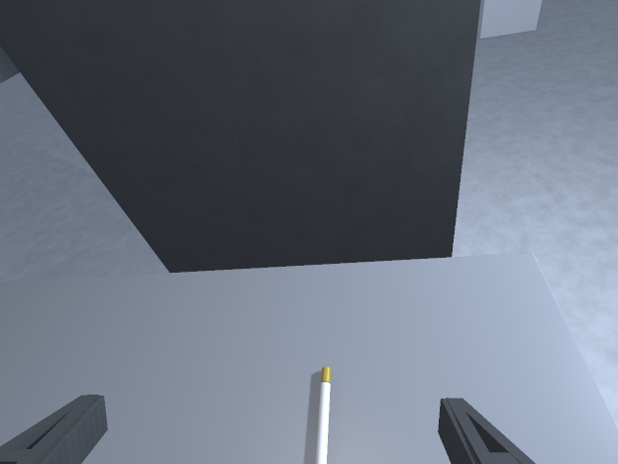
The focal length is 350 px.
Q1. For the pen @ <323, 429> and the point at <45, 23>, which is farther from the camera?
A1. point at <45, 23>

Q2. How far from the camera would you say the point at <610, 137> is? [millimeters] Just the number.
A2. 1547

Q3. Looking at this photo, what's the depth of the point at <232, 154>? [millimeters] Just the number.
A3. 690

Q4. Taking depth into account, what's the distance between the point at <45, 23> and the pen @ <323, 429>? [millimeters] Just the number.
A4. 690

